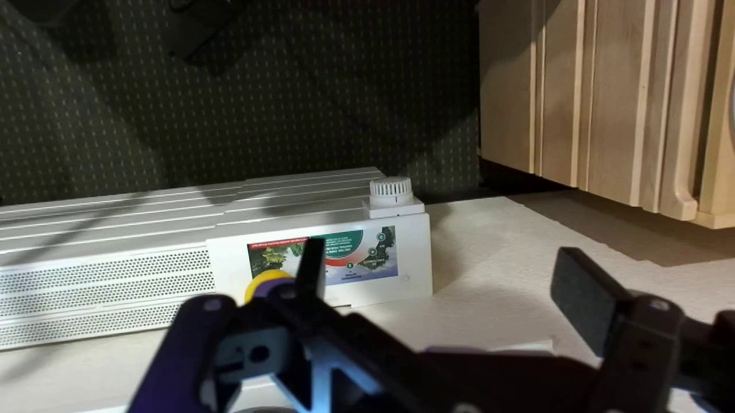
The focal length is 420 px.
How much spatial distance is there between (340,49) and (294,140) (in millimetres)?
255

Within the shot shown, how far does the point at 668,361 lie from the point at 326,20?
106.6 centimetres

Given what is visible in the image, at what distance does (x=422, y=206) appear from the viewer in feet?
1.888

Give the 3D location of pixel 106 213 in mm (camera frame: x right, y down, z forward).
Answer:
(-492, 9, 793)

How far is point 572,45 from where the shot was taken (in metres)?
0.664

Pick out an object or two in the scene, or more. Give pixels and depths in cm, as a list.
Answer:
- knob (392, 193): 56.2 cm

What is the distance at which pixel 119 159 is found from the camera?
1.070 meters

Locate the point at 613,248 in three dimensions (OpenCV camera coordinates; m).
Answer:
(0.416, 0.067, 0.714)

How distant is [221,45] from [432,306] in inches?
32.10

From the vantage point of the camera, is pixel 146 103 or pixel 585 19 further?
pixel 146 103

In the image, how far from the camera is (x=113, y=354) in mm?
541

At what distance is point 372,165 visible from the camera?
1.130m

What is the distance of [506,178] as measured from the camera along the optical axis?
117.7 cm

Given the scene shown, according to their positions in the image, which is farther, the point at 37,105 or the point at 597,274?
the point at 37,105

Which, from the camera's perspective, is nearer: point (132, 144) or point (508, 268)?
point (508, 268)

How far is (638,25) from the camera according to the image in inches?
20.97

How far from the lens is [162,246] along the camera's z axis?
55.0cm

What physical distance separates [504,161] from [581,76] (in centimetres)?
32.1
